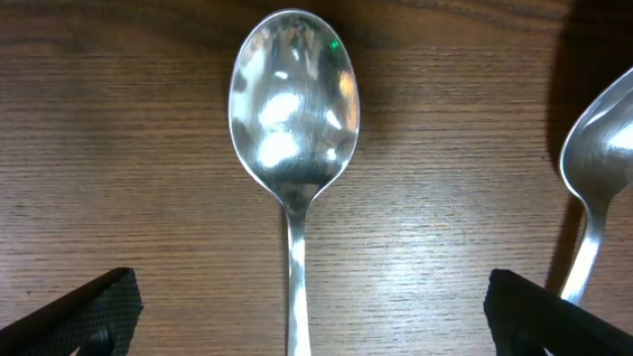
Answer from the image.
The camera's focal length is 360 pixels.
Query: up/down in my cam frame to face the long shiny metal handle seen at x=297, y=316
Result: The answer is down.
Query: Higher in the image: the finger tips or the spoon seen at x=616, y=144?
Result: In the image, the spoon seen at x=616, y=144 appears higher than the finger tips.
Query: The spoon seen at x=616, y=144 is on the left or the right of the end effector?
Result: Right, no doubt.
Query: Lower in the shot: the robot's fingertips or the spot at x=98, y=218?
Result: The robot's fingertips are lower in the shot.
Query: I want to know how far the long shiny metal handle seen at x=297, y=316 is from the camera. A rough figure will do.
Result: It's about 15 cm away.
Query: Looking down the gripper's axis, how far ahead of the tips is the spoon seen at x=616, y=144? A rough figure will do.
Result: 4 cm along the approach axis.
